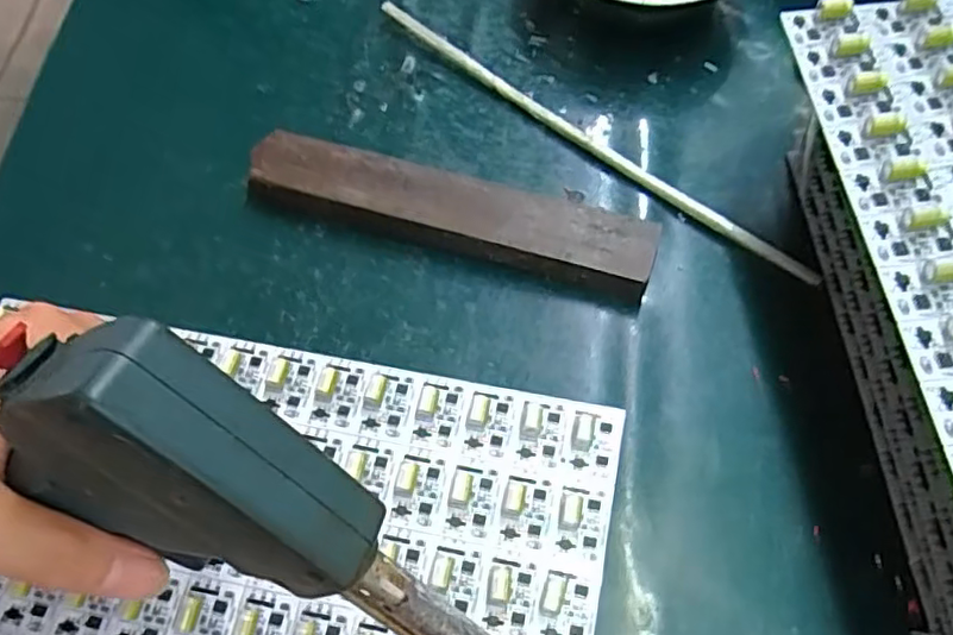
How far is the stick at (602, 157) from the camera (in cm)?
37.4
